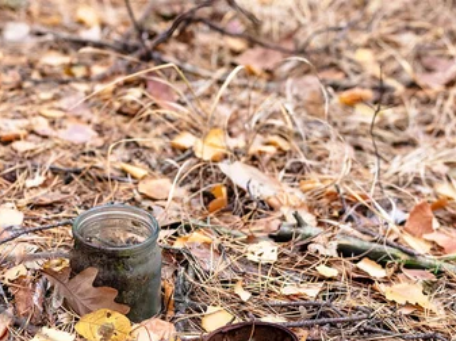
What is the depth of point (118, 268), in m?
2.232
